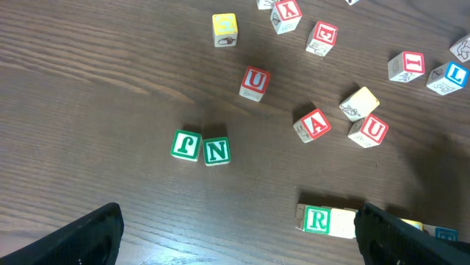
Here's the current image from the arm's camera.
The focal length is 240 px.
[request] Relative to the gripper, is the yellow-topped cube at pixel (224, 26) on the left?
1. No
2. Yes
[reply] 2.
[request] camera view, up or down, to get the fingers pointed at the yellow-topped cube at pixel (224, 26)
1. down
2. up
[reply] 2.
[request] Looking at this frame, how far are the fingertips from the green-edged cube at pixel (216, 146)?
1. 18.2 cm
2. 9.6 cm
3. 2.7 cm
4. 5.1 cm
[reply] 1.
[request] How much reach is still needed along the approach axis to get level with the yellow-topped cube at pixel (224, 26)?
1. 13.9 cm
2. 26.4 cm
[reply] 2.
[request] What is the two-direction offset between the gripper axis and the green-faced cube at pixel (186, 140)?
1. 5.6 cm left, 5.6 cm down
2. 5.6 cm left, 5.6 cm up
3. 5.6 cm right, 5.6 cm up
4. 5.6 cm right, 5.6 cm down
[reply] 1.
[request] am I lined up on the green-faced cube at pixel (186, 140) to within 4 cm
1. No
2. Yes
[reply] 1.
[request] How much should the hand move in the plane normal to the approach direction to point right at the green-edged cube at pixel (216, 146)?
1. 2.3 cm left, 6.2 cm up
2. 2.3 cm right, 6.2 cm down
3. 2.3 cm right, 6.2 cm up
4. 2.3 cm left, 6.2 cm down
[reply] 4.
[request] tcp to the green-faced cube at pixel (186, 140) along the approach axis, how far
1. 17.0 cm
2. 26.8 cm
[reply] 1.
